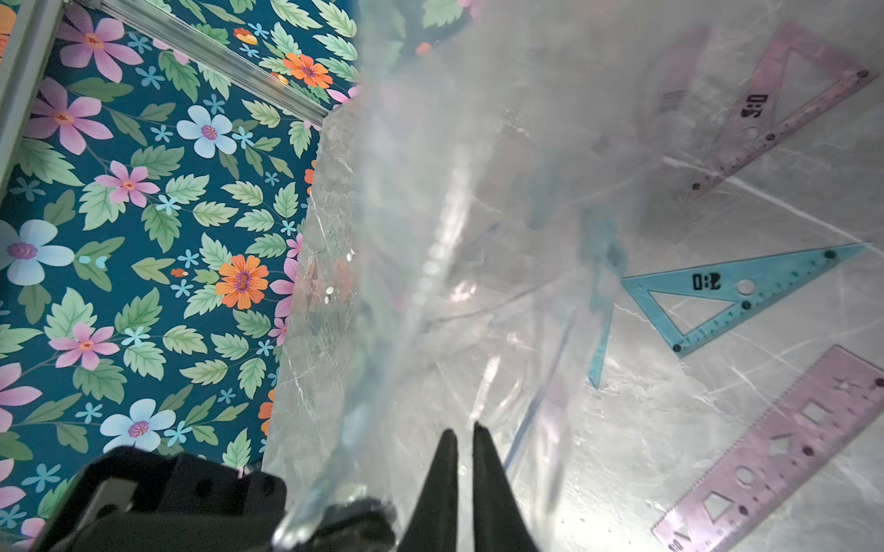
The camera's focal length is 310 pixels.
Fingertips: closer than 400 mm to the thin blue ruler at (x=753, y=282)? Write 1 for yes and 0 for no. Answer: 1
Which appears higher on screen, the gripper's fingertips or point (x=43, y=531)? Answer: The gripper's fingertips.
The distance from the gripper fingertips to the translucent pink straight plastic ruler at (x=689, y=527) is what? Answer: About 217 mm.
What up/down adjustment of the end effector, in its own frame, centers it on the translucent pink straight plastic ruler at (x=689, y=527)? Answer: 146 mm down.
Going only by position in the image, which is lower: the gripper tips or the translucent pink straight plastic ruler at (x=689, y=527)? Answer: The translucent pink straight plastic ruler at (x=689, y=527).
